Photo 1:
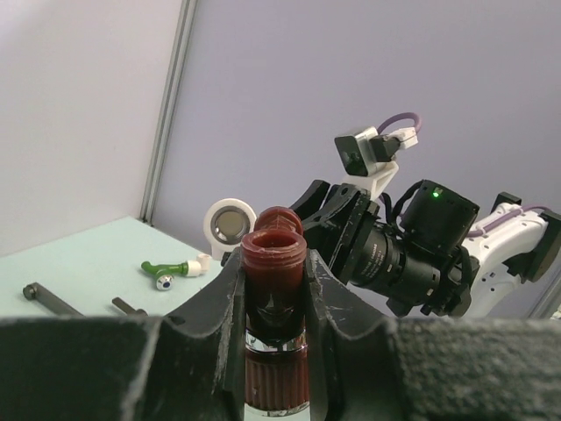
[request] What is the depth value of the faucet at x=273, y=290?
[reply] 9.8 centimeters
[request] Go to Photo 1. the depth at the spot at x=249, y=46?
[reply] 82.8 centimeters
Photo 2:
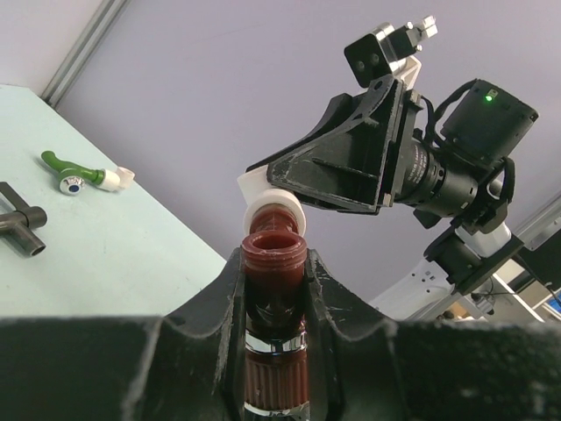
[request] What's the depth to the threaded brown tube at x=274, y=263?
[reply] 10.5 centimeters
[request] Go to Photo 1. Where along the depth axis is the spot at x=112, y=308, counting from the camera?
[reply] 63.0 centimeters
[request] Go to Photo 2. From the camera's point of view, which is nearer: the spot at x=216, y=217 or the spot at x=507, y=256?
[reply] the spot at x=507, y=256
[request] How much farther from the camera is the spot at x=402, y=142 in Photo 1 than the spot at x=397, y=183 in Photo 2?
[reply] 3.9 centimeters
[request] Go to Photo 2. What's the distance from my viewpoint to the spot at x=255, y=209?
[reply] 20.4 centimeters
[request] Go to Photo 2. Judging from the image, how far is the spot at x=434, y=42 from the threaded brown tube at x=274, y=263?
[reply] 78.2 centimeters
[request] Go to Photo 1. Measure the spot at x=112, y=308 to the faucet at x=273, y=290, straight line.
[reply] 63.7 centimeters
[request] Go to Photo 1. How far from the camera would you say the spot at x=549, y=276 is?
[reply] 76.3 centimeters
